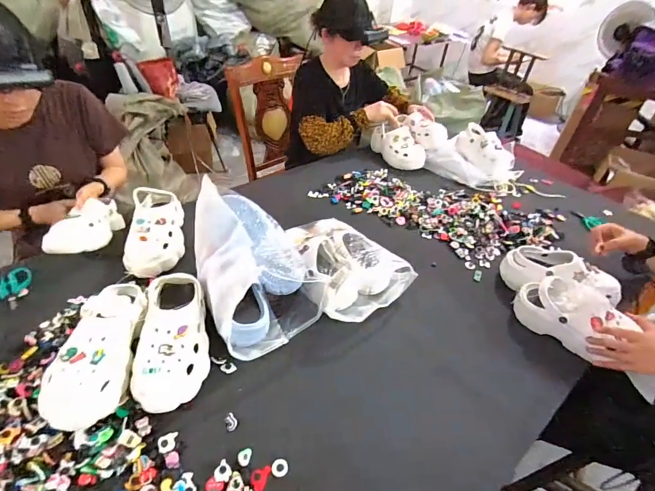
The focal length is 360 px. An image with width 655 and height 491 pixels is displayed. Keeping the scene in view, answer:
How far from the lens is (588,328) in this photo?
2.460ft

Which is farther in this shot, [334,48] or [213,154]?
[213,154]

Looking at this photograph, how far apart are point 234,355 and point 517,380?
59.4cm

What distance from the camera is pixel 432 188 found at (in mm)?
1196

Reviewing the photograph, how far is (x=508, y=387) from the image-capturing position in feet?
2.55

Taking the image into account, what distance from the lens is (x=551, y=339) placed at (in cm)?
77.9

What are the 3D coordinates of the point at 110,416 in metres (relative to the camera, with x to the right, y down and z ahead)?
(-0.353, 0.279, 0.589)

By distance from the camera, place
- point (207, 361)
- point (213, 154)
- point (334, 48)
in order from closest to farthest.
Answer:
point (207, 361)
point (334, 48)
point (213, 154)

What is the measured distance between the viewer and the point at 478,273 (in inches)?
36.49

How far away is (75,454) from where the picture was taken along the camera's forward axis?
550mm

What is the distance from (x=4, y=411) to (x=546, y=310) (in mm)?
997

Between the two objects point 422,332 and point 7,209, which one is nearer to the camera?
point 422,332

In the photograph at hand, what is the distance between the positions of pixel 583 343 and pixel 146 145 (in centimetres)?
209.9

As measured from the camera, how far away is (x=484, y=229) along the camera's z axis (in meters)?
1.05

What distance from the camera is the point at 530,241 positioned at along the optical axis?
40.04 inches

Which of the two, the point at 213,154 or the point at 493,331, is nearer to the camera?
the point at 493,331

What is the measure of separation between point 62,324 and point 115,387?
236 mm

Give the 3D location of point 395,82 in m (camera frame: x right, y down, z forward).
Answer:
(0.427, -1.017, 2.259)

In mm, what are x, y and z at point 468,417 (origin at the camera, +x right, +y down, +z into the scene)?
(304, 370, 778)

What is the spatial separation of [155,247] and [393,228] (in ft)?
2.07

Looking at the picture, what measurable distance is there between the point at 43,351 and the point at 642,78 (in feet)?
9.61

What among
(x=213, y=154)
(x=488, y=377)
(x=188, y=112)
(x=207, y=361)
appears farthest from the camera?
(x=213, y=154)

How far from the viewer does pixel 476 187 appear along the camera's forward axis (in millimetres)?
1228
